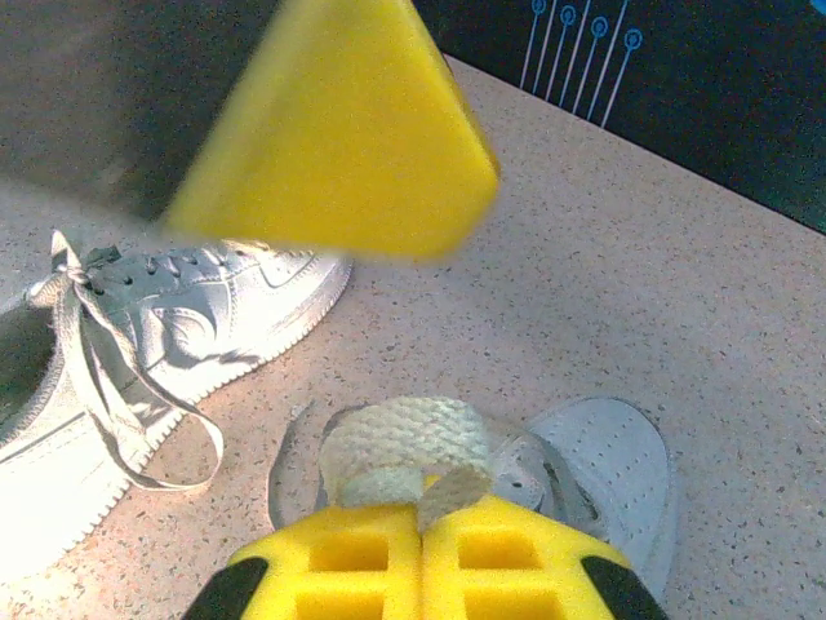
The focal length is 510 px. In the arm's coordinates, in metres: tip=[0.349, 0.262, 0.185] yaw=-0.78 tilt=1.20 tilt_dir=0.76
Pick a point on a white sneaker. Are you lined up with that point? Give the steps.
White sneaker: pixel (116, 342)
Where the gripper would land, going straight down: (422, 503)
Gap right in the image: about -0.130 m
Gap up in the image: about 0.104 m
Image right, in the arm's axes = (cos(yaw), sin(yaw)) = (cos(-0.78), sin(-0.78)) = (0.711, -0.703)
Image up, in the arm's axes = (-sin(yaw), cos(yaw)) = (0.703, 0.711)
Move = gap right * image right + gap up * image up = -0.130 * (0.711, -0.703) + 0.104 * (0.703, 0.711) = (-0.019, 0.165) m
Target = tip + move = (0.349, 0.262) + (-0.019, 0.165) = (0.330, 0.427) m
Distance to move = sqrt((-0.019)^2 + 0.165^2) = 0.166 m
Lined up (within 0.02 m)? 0.166 >= 0.02, so no
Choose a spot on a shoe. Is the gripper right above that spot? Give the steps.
Shoe: pixel (589, 465)
Where the gripper would land, going straight down: (422, 503)
Gap right in the image: about 0.077 m
Gap up in the image: about 0.060 m
Image right, in the arm's axes = (cos(yaw), sin(yaw)) = (cos(-0.78), sin(-0.78)) = (0.711, -0.703)
Image up, in the arm's axes = (-sin(yaw), cos(yaw)) = (0.703, 0.711)
Move = gap right * image right + gap up * image up = 0.077 * (0.711, -0.703) + 0.060 * (0.703, 0.711) = (0.097, -0.011) m
Target = tip + move = (0.349, 0.262) + (0.097, -0.011) = (0.446, 0.251) m
Distance to move = sqrt(0.097^2 + (-0.011)^2) = 0.098 m
Lined up (within 0.02 m)? 0.098 >= 0.02, so no
